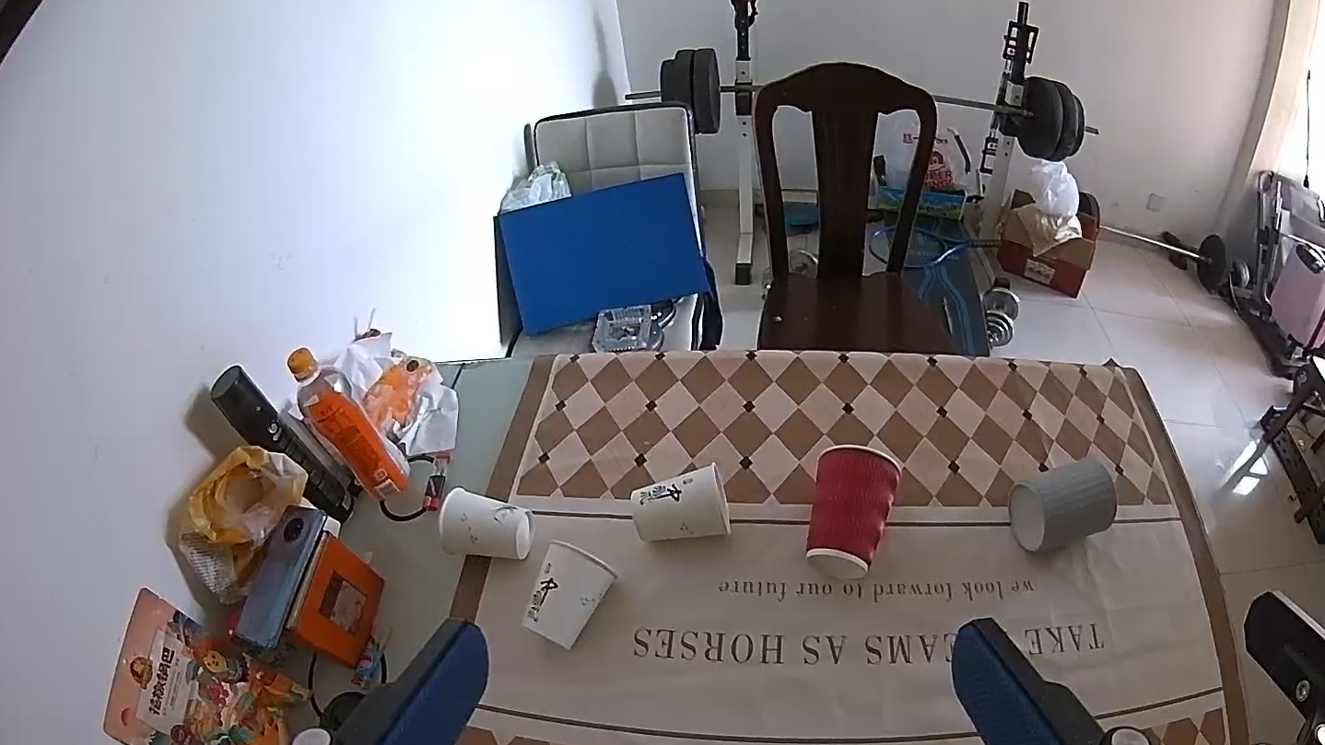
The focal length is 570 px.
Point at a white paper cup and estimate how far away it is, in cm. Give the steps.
Location: (571, 582)
Edges: (536, 580), (595, 609)
Apparent size = √((595 − 536)² + (609 − 580)²) = 66 px
True size ≈ 6.1 cm
Depth = focal length × true size / apparent size = 570 × 6.1 / 66 = 52.7 cm
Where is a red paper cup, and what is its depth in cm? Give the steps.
Location: (858, 483)
Edges: (844, 578), (861, 446)
Apparent size = √((861 − 844)² + (578 − 446)²) = 133 px
True size ≈ 12.7 cm
Depth = focal length × true size / apparent size = 570 × 12.7 / 133 = 54.4 cm
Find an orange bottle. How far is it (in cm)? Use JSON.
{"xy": [325, 395], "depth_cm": 49.7}
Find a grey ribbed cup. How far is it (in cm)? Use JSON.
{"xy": [1068, 503], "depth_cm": 48.8}
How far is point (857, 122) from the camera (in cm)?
109.0
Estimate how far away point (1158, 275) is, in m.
2.032
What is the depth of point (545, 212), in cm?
113.3
